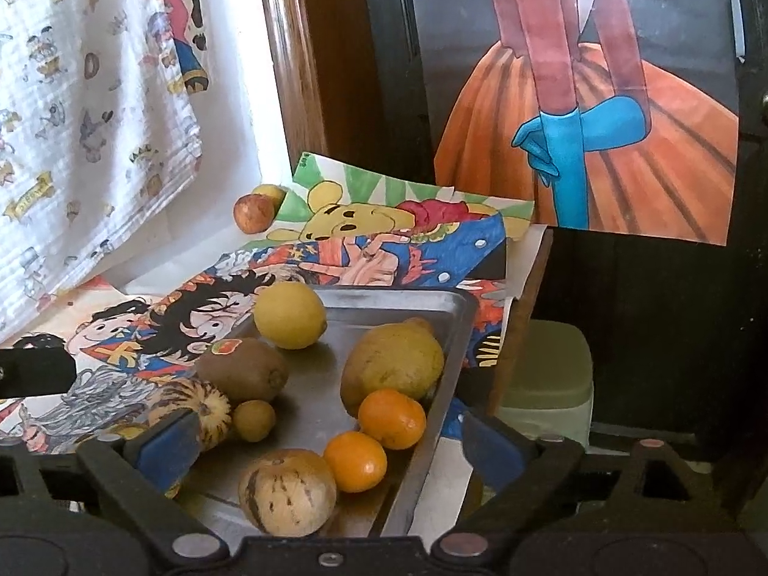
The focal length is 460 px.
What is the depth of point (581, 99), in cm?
64.5
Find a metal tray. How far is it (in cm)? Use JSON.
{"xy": [326, 390], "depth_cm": 32.5}
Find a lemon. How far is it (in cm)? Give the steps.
Position in the image: (289, 316)
Edge pixels: (252, 315), (326, 315)
Apparent size = 326 - 252 = 74 px
Physical size ≈ 6.1 cm
Depth = focal length × physical size / apparent size = 460 × 6.1 / 74 = 37.9 cm
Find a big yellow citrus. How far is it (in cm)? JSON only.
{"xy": [392, 359], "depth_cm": 26.5}
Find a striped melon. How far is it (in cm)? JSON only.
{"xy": [210, 408], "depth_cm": 27.0}
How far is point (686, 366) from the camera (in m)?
0.743
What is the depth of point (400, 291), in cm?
41.3
